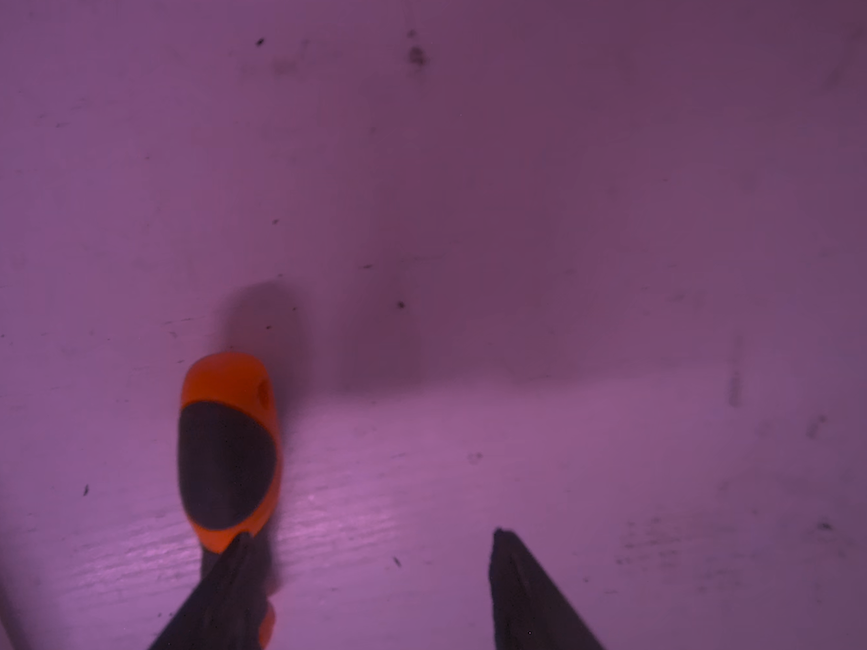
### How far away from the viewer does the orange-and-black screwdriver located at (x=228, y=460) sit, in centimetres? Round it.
10

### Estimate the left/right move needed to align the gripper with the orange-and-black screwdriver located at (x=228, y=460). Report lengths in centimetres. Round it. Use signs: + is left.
3

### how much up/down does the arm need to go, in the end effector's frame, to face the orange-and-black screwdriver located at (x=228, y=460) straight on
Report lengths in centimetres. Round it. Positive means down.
-1

